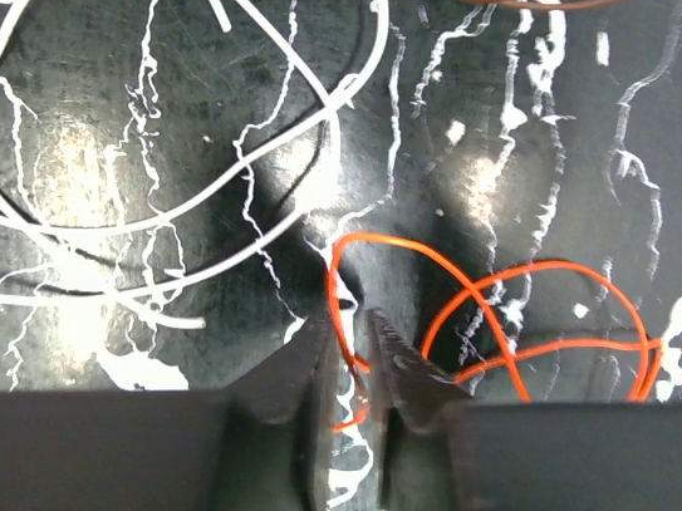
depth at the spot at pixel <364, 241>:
15.6cm
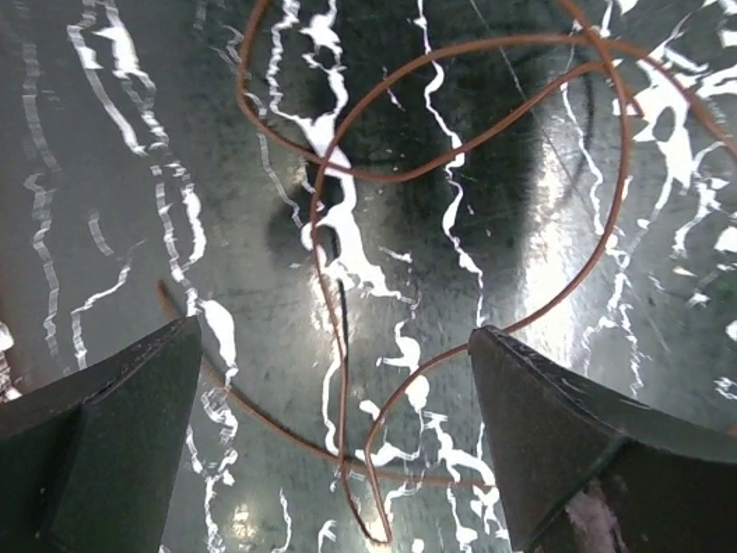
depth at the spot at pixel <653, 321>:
17.9cm
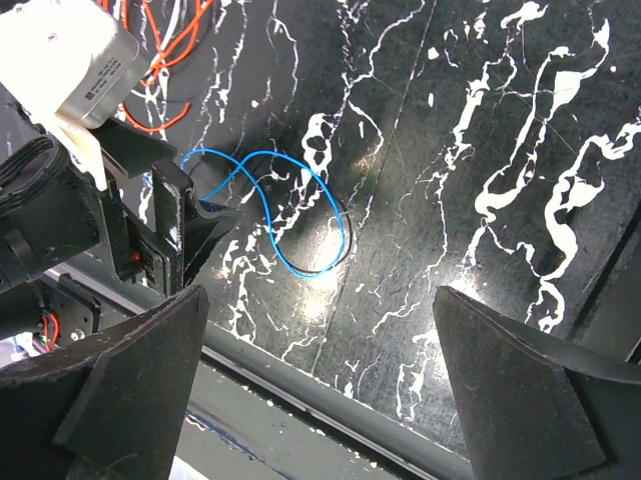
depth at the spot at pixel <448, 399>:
28.0cm
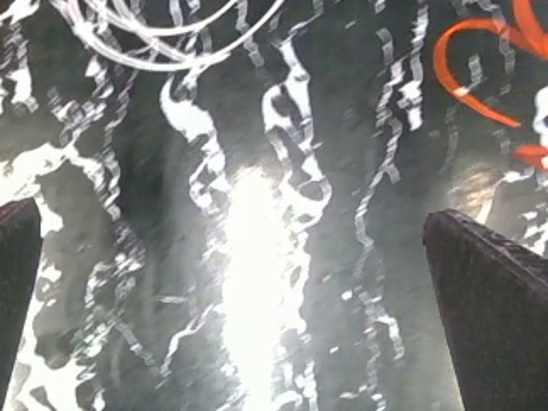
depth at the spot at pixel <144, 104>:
33.9cm
